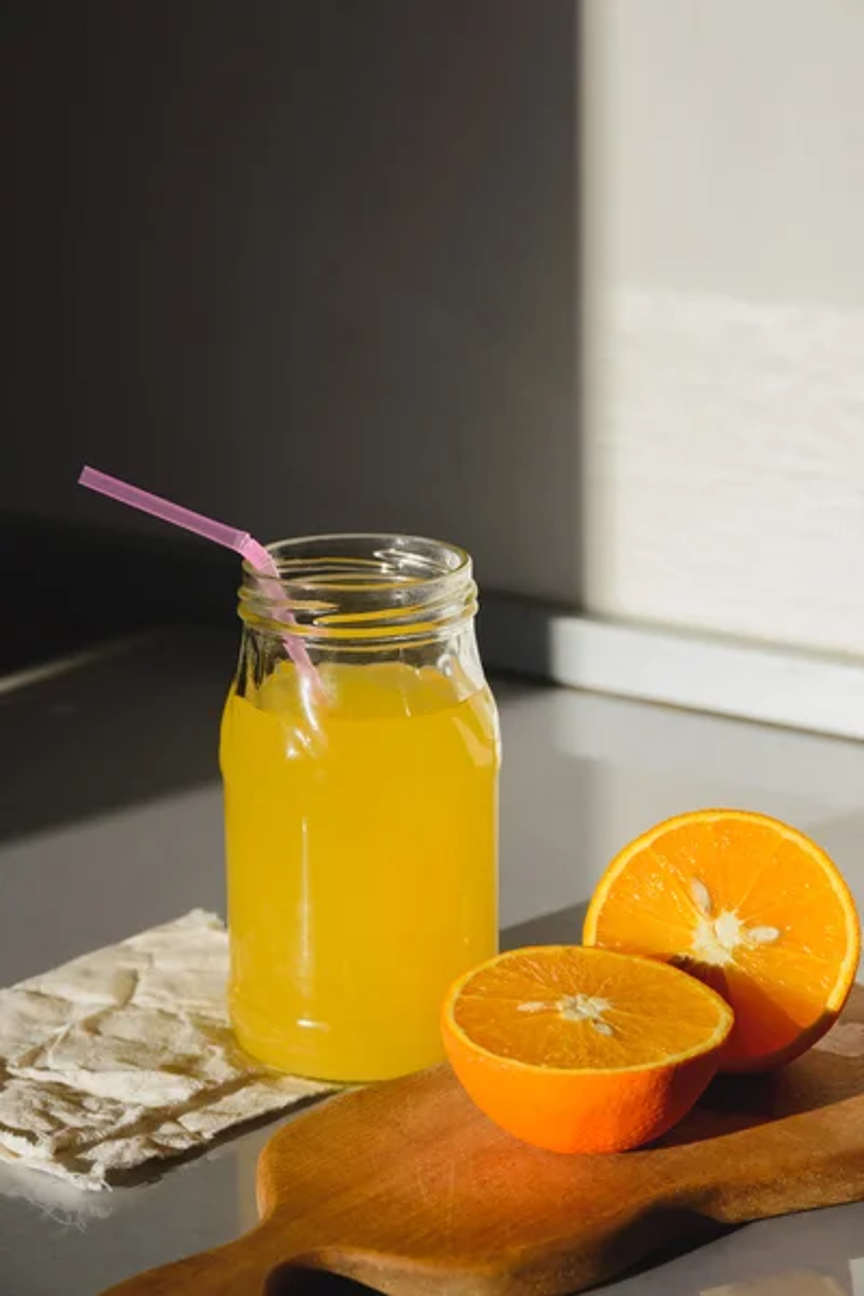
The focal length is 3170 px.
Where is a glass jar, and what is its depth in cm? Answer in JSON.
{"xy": [359, 804], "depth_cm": 84.2}
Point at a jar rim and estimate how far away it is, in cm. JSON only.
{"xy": [361, 586], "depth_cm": 85.2}
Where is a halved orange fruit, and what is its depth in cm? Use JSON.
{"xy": [584, 1044], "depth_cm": 78.3}
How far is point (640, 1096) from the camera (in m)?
0.78
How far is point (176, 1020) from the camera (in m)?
0.89
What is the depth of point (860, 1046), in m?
0.86
